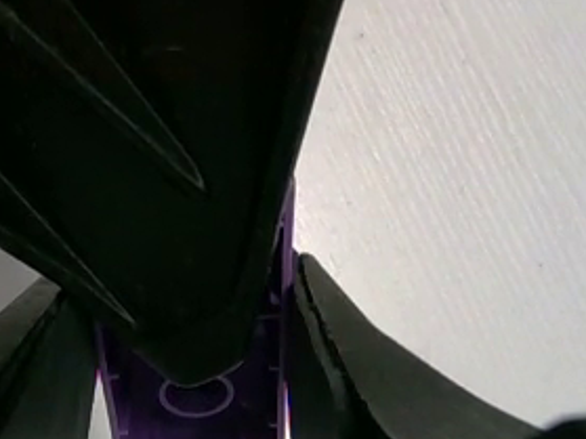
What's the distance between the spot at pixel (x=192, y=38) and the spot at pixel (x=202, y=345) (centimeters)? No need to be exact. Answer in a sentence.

The estimated distance from the spot at pixel (x=202, y=345) to the spot at pixel (x=192, y=38) is 5 centimeters.

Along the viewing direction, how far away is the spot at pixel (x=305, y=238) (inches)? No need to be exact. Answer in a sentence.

Seen from the camera, the spot at pixel (x=305, y=238) lies at a depth of 12 inches.

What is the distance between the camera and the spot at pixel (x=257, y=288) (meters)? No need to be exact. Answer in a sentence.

The camera is separated from the spot at pixel (x=257, y=288) by 0.11 meters.

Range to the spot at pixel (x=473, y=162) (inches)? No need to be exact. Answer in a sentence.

The spot at pixel (x=473, y=162) appears at a camera distance of 13 inches.

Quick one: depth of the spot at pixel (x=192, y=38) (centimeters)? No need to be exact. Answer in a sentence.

The estimated depth of the spot at pixel (x=192, y=38) from the camera is 9 centimeters.

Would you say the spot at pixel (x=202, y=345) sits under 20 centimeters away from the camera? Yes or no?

yes

